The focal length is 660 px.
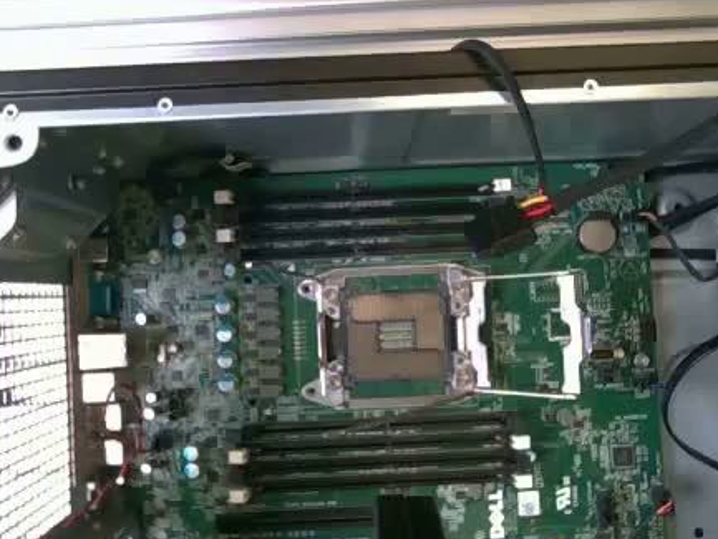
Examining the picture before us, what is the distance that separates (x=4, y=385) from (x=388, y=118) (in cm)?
18.6

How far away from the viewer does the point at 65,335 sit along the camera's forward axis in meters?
0.320

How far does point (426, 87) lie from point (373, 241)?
154 millimetres

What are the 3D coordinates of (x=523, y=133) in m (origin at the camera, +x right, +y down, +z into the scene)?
(0.068, -0.056, 0.271)

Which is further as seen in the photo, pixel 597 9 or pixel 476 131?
pixel 597 9

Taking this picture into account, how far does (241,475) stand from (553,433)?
0.169m

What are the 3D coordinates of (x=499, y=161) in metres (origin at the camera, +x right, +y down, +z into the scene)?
(0.078, -0.059, 0.360)

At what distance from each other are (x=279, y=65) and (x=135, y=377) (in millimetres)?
216

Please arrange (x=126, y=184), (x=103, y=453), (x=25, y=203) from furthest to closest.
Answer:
1. (x=126, y=184)
2. (x=103, y=453)
3. (x=25, y=203)

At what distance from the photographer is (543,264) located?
0.360 metres

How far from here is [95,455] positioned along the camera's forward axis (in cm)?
34.0

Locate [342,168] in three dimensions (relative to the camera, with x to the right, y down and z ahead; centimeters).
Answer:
(-0.9, -5.5, 35.9)

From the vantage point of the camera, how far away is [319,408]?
1.170 ft

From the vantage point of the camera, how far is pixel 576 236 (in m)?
0.360

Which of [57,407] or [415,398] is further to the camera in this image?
[415,398]

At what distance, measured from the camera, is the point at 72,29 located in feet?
1.256

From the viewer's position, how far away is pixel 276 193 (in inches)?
14.13

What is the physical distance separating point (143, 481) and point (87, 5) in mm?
277

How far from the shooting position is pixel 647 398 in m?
0.358

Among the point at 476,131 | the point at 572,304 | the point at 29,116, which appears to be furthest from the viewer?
the point at 572,304

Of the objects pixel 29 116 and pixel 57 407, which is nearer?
pixel 29 116

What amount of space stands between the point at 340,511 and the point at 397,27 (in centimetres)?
27.7

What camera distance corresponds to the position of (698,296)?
1.217 feet
